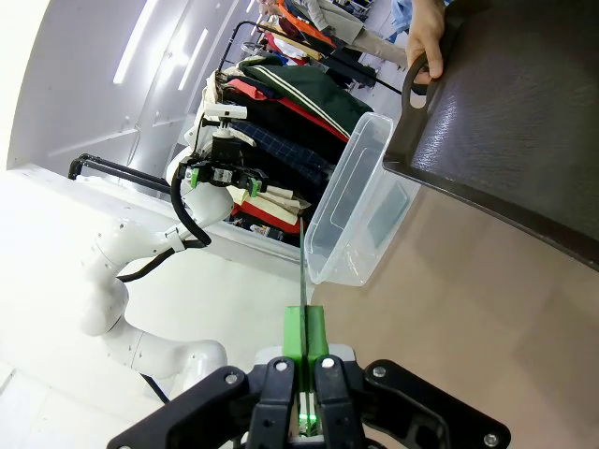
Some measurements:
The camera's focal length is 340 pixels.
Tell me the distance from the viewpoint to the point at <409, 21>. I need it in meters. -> About 1.543m.
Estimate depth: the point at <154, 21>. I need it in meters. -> About 2.710m.
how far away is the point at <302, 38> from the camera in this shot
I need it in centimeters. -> About 300.3cm.
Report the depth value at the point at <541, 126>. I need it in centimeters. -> About 23.3cm.
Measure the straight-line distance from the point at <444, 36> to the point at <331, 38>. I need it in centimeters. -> About 273.5cm.
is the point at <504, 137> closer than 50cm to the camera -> Yes.
